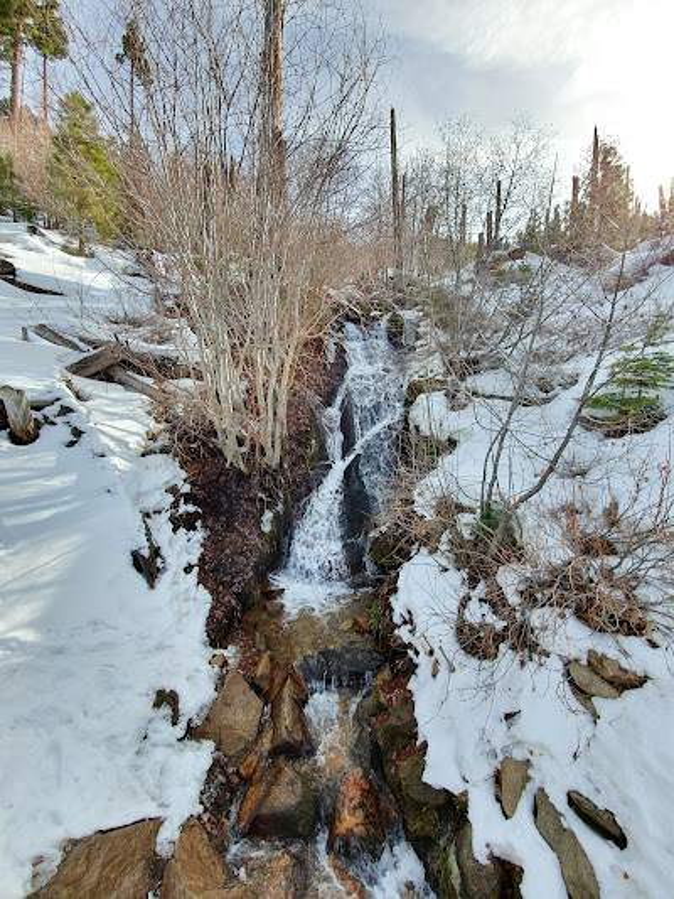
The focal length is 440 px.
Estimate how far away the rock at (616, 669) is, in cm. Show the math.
Edge pixels: (587, 654), (644, 684)
Physical size ≈ 41.5 cm
Size in the image = √((644 − 587)² + (684 − 654)²) = 64 px
Depth = focal length × physical size / size in the image = 440 × 41.5 / 64 = 285.3 cm
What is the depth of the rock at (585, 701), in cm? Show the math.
Edge pixels: (569, 680), (599, 718)
Physical size ≈ 30.7 cm
Size in the image = √((599 − 569)² + (718 − 680)²) = 48 px
Depth = focal length × physical size / size in the image = 440 × 30.7 / 48 = 281.4 cm
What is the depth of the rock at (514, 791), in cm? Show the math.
Edge pixels: (514, 758), (509, 818)
Physical size ≈ 37.3 cm
Size in the image = √((514 − 509)² + (818 − 758)²) = 60 px
Depth = focal length × physical size / size in the image = 440 × 37.3 / 60 = 273.5 cm
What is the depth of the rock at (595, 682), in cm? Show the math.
Edge pixels: (569, 663), (614, 698)
Physical size ≈ 37.0 cm
Size in the image = √((614 − 569)² + (698 − 663)²) = 57 px
Depth = focal length × physical size / size in the image = 440 × 37.0 / 57 = 285.6 cm
